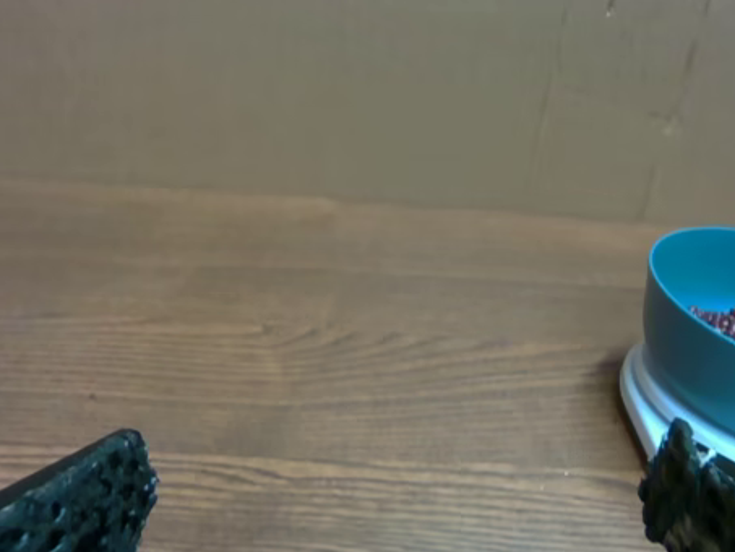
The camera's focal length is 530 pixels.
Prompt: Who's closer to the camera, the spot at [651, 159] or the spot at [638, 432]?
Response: the spot at [638, 432]

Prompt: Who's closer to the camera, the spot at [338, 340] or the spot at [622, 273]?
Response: the spot at [338, 340]

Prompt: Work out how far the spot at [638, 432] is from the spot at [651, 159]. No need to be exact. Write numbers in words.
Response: thirty-nine centimetres

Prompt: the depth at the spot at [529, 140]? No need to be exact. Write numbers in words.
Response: fifty-eight centimetres

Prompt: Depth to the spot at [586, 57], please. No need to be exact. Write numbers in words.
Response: fifty-three centimetres

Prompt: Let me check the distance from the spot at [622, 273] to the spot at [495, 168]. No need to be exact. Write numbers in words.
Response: nineteen centimetres

